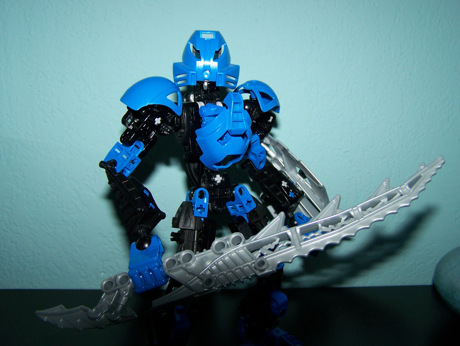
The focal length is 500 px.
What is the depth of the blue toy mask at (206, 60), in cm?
28.5
